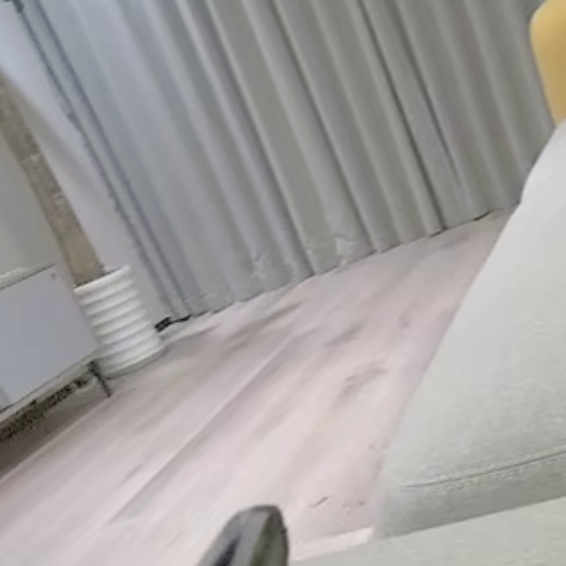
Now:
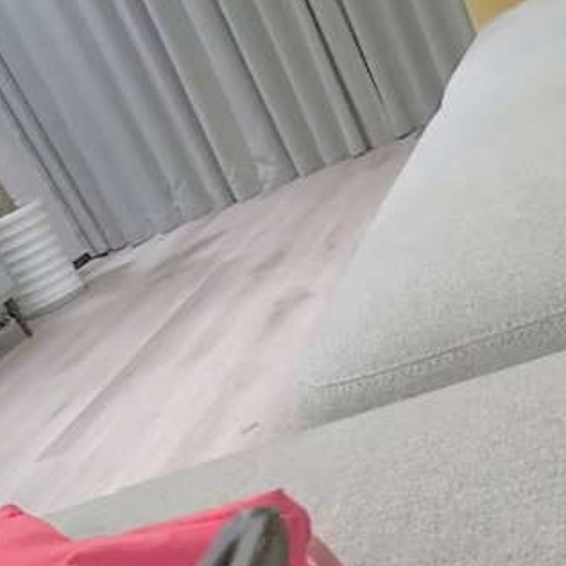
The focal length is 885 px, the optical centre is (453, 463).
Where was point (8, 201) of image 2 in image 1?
[98, 266]
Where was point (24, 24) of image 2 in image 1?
[125, 102]
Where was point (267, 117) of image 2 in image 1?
[348, 195]
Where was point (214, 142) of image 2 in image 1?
[295, 217]
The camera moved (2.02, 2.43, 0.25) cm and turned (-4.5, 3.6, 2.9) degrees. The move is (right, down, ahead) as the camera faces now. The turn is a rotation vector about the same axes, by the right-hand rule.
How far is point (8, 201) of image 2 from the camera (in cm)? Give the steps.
Match in image 1: (98, 266)
Lens distortion: small
Without the rotation = (98, 266) rotated by (4.5, -3.6, -2.9) degrees = (12, 206)
Shift in y = 206 - 201 = 5 px, too small to triangulate
Depth: about 325.2 cm
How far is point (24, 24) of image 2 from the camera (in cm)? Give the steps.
Match in image 1: (125, 102)
Lens distortion: too large to triangulate
Depth: about 352.2 cm
